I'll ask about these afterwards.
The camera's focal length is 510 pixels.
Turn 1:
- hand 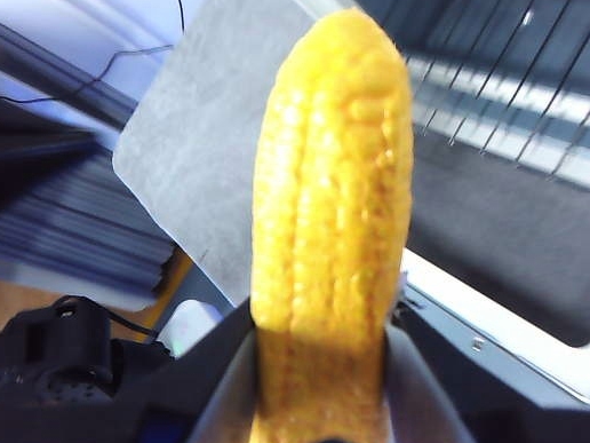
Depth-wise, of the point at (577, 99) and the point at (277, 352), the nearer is the point at (277, 352).
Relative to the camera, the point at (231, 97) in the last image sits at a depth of 0.655m.
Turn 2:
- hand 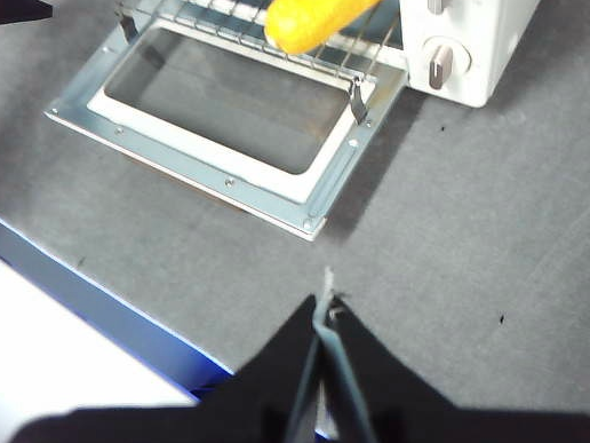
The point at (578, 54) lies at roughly 0.426m from the camera.
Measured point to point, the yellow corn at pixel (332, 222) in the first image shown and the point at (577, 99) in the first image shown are 0.304m apart.
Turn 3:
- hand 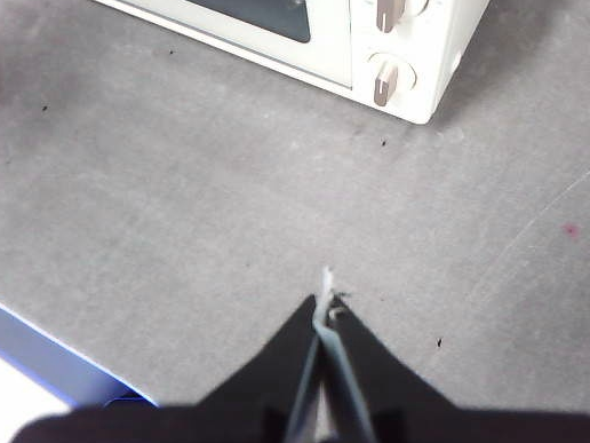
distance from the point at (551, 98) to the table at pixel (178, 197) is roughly 0.323m
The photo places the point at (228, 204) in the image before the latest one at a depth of 0.460m.
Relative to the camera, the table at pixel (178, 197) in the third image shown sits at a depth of 0.431m.
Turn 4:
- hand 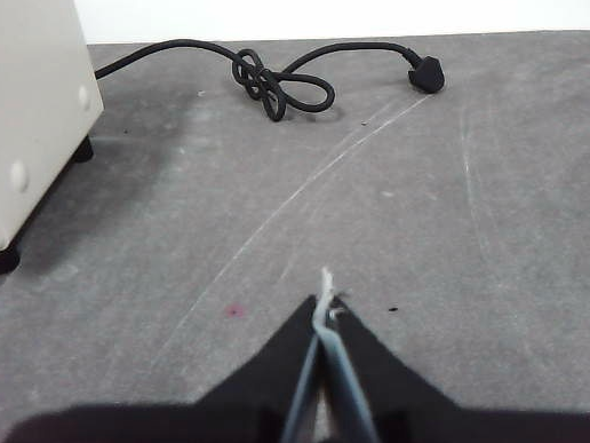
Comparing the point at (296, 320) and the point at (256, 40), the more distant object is the point at (256, 40).
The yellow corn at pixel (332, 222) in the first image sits 0.101m from the camera.
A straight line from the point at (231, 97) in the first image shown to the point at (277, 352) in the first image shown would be 0.583m long.
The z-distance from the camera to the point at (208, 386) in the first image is 0.087m.
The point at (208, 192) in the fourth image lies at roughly 0.395m from the camera.
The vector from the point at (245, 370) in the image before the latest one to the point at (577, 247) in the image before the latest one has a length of 0.358m.
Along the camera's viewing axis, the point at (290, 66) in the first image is 0.103m out.
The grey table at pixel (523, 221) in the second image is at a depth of 0.386m.
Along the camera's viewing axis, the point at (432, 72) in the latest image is 0.516m out.
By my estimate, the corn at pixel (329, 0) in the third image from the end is 0.351m from the camera.
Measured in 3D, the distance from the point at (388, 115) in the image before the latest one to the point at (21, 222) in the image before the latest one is 0.317m.
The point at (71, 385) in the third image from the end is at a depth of 0.432m.
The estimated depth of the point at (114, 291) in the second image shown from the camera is 0.451m.
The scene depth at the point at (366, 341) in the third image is 0.102m.
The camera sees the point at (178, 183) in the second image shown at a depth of 0.483m.
